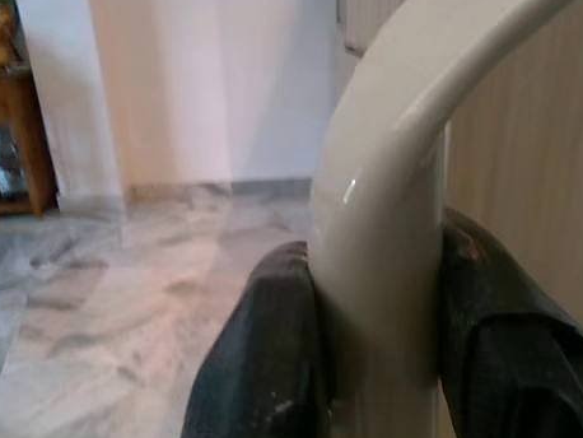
I want to know how far the point at [381, 420] is from the dustpan handle located at [397, 251]. Answer in inches. Number only.

1.3

How far away from the viewer does the point at [381, 420] sit? Answer in inches. Number only.

3.3

How far from the camera would you say the dustpan handle located at [397, 251] is? Answer in inches. Number only.

2.7

